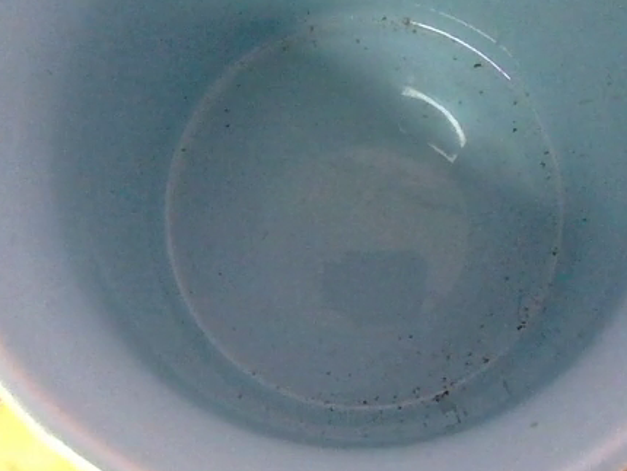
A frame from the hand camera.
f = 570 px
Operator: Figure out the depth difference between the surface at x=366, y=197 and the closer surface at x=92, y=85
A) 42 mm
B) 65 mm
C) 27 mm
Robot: A
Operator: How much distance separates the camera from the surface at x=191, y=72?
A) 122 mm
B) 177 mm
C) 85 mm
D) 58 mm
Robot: A
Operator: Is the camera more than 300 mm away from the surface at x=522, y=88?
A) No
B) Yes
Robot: A
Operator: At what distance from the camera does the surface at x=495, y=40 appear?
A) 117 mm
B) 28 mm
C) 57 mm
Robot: A
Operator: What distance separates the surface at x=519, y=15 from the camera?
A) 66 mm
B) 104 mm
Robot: B
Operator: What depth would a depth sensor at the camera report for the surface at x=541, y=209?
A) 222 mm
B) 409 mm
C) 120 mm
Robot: C
